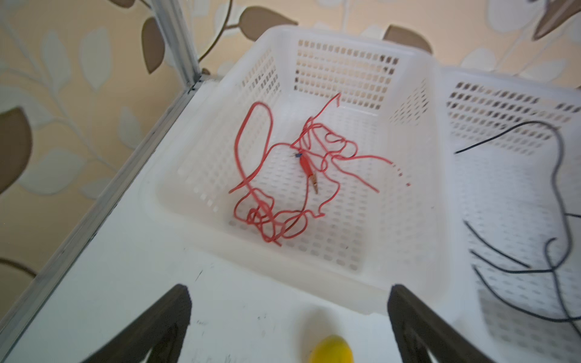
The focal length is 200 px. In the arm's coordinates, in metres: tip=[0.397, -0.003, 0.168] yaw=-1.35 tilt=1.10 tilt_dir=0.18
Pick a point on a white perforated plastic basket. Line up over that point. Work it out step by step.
White perforated plastic basket: at (346, 40)
Spot straight below the gripper: (276, 322)
Error right in the picture ~ 0.094 m
Error up in the picture ~ 0.341 m
Picture right, in the arm's axes = (cos(yaw), sin(yaw)) = (cos(-1.35), sin(-1.35)) = (0.219, -0.976)
Picture up, in the arm's axes = (-sin(yaw), cos(yaw)) = (0.976, 0.219)
Move = error right * picture right + error up * picture up = 0.094 * (0.219, -0.976) + 0.341 * (0.976, 0.219) = (0.353, -0.017) m
Goal = tip + move = (0.397, -0.003) + (0.353, -0.017) = (0.750, -0.020) m
Length of the move = sqrt(0.353**2 + (-0.017)**2) = 0.353 m
Lined up before the move (within 0.02 m)? 0.353 >= 0.02, so no
